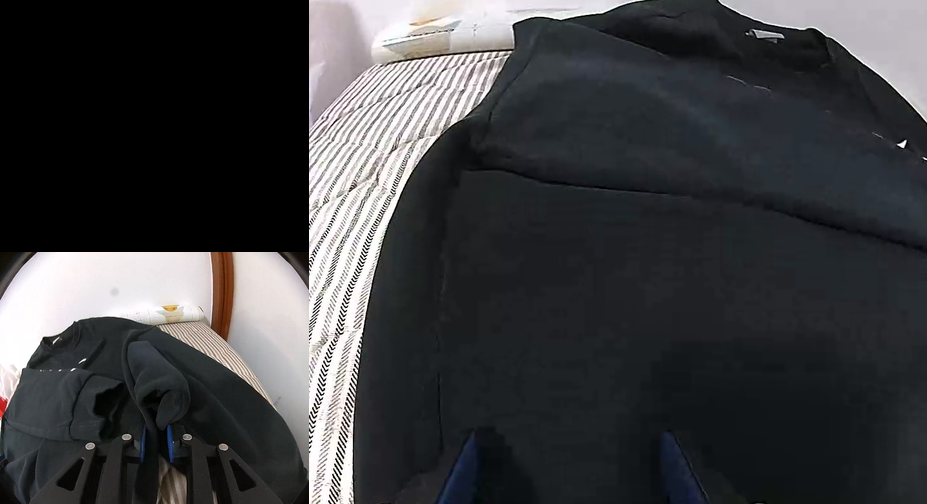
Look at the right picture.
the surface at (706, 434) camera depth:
121 mm
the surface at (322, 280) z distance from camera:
151 mm
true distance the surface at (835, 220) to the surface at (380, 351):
244 mm
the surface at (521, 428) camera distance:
115 mm
